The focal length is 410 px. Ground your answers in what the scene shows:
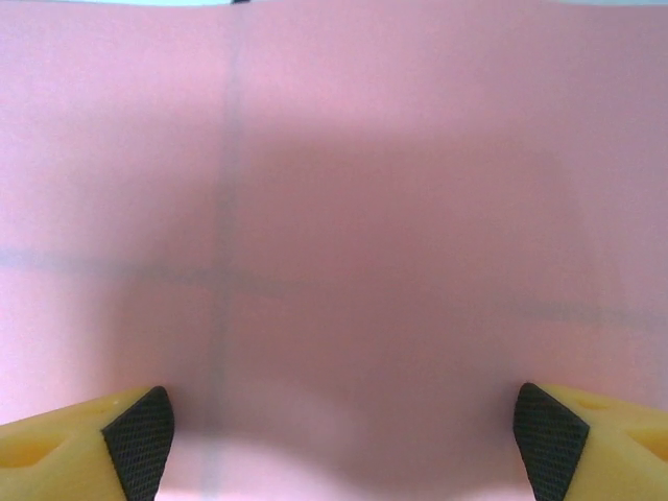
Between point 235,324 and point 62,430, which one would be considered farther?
point 235,324

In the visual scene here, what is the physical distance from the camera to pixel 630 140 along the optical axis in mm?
86

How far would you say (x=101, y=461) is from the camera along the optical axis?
6.9 centimetres

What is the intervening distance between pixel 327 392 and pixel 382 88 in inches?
2.66

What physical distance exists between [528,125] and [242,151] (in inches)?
2.39

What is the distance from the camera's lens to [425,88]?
0.086 metres

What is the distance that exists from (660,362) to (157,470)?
0.373ft

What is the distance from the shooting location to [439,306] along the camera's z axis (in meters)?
0.091

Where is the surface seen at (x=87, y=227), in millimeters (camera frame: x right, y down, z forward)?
(-54, -6, 90)

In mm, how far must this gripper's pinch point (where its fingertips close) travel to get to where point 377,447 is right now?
13

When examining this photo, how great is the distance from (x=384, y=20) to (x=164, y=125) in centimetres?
5.1

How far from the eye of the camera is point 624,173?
0.087 meters

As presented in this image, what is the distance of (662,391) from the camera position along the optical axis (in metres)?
0.092

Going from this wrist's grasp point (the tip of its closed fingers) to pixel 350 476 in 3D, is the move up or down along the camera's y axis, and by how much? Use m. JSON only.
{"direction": "down", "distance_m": 0.017}

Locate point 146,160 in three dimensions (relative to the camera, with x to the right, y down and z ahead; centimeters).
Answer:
(-4.0, -2.0, 8.8)

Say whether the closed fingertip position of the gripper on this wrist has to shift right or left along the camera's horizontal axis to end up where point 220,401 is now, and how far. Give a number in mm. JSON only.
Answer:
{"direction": "left", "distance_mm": 28}

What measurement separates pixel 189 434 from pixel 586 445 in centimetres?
8.1

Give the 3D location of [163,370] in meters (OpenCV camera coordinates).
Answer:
(-0.039, 0.026, 0.093)

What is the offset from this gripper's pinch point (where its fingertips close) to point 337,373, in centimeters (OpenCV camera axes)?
(-0.1, -0.8, 0.0)

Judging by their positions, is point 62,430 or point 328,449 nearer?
point 62,430

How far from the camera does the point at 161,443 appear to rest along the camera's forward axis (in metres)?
0.090

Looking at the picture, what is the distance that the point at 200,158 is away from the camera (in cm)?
8.8

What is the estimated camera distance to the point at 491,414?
0.307 feet

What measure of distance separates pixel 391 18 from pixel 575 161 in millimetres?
49
